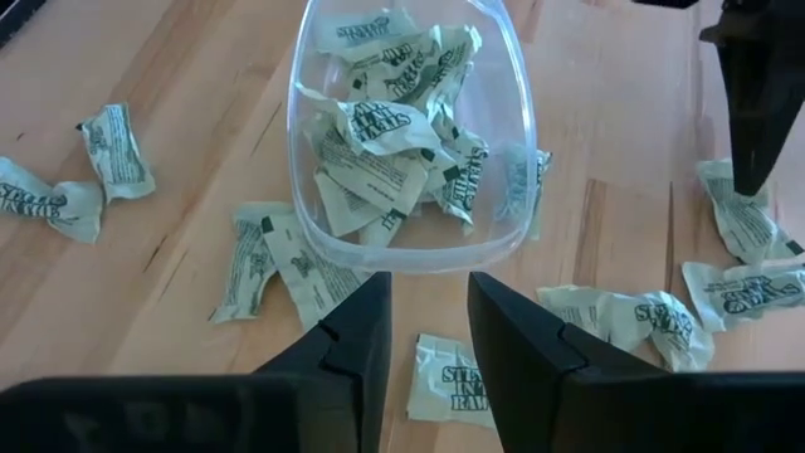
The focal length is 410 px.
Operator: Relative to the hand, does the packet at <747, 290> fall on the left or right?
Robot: right
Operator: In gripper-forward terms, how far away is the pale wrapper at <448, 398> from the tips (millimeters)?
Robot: ~35 mm
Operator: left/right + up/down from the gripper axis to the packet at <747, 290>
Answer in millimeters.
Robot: right: 150 mm, then down: 38 mm
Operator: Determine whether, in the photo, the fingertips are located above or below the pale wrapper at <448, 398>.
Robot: above
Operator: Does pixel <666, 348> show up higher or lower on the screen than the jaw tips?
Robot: lower
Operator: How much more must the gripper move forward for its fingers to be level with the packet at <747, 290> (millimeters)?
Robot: ~70 mm
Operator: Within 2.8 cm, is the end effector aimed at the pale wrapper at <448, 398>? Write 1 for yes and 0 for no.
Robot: 0
